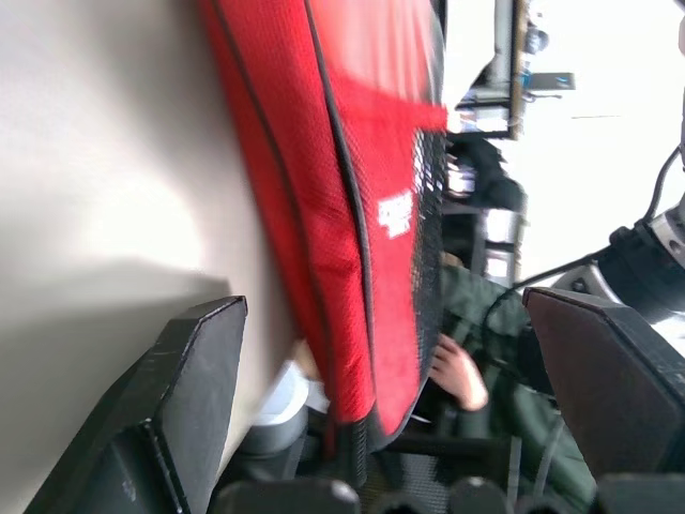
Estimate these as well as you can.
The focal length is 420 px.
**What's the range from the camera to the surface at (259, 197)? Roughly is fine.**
About 11 centimetres.

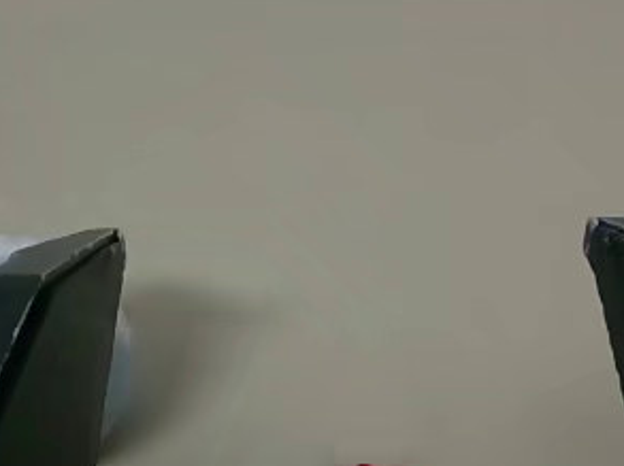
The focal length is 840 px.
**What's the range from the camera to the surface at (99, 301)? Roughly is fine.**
About 9 centimetres.

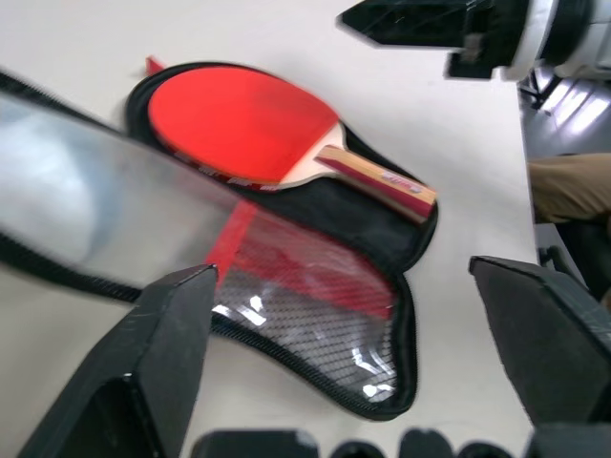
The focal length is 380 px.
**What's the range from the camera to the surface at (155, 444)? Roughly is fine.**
About 6 centimetres.

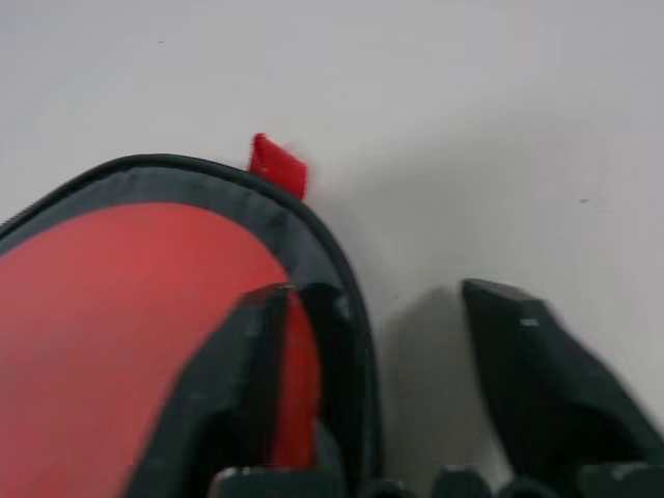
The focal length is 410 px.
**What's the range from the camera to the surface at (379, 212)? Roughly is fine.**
About 12 centimetres.

